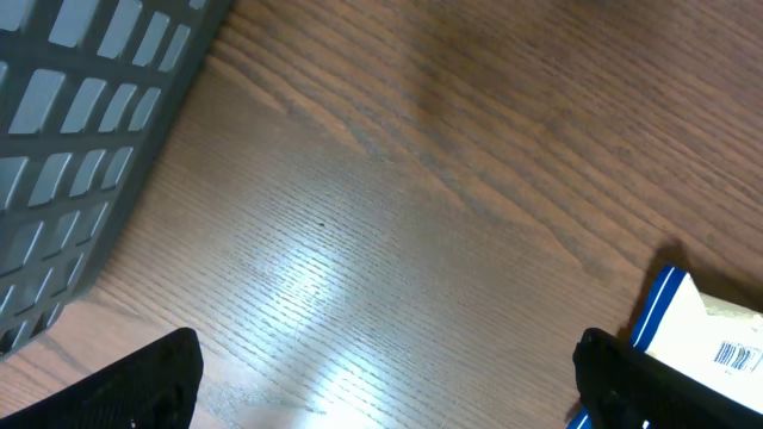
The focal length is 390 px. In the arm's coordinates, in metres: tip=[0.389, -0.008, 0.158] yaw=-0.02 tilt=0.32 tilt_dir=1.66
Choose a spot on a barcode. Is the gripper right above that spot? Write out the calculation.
Barcode: pixel (740, 356)
Where the gripper would land: (392, 231)
Gap right in the picture ≈ 0.237 m
Gap up in the picture ≈ -0.080 m
Picture right, in the arm's axes = (cos(yaw), sin(yaw)) = (cos(-0.02), sin(-0.02)) = (1.000, -0.020)
Picture up, in the arm's axes = (-sin(yaw), cos(yaw)) = (0.020, 1.000)
Move = gap right × picture right + gap up × picture up = 0.237 × (1.000, -0.020) + (-0.080) × (0.020, 1.000) = (0.235, -0.085) m
Target = tip + move = (0.389, -0.008) + (0.235, -0.085) = (0.624, -0.093) m
Length of the move = √(0.235² + (-0.085)²) = 0.250 m
Lined up (within 0.02 m)? 0.250 ≥ 0.02, so no
